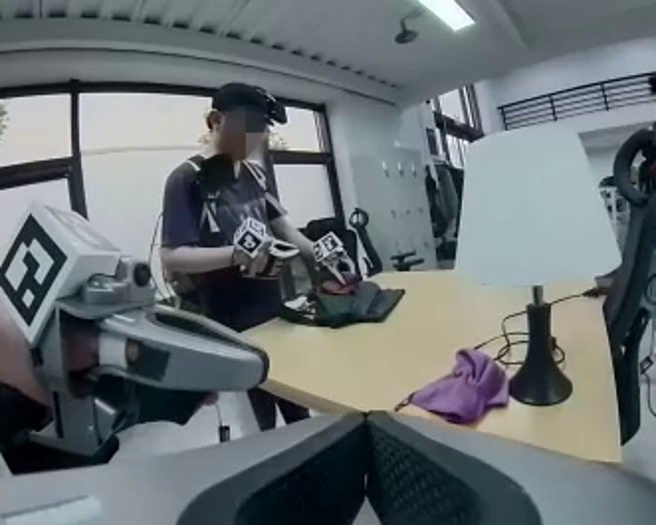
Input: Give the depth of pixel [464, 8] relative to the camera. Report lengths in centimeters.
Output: 171.2 cm
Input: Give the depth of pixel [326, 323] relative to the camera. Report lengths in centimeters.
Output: 88.5 cm
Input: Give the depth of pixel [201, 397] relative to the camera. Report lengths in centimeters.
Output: 20.9 cm
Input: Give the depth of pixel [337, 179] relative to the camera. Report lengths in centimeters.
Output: 358.8 cm
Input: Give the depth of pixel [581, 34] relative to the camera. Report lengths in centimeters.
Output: 211.9 cm
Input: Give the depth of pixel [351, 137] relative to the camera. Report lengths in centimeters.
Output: 343.0 cm
